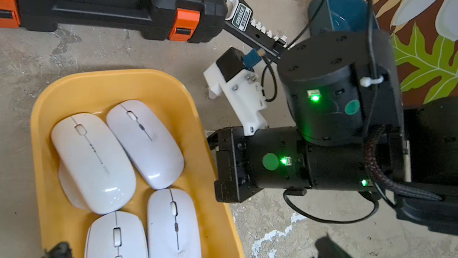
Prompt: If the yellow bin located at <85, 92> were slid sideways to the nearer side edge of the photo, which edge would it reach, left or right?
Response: Left.

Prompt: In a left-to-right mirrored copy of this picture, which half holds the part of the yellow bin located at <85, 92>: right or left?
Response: Right.

